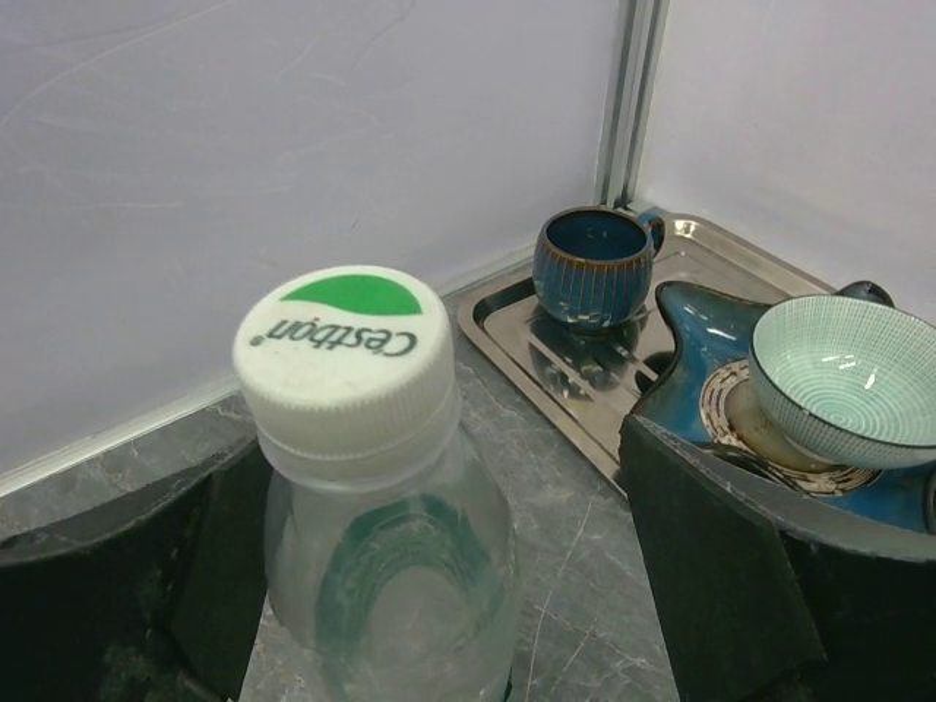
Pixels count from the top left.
Width of the dark blue cup please. In mm, please.
81mm.

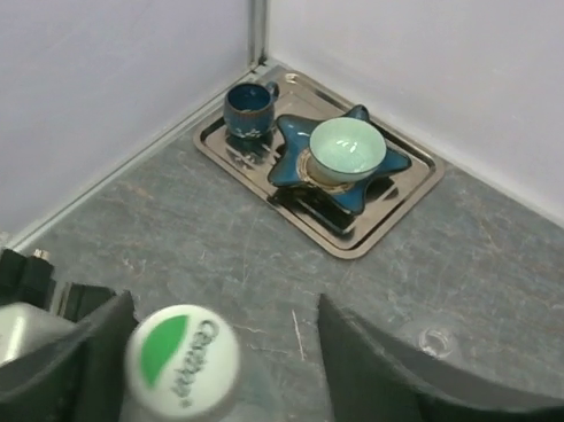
Width of the pale green bowl please. In mm, please.
107mm.

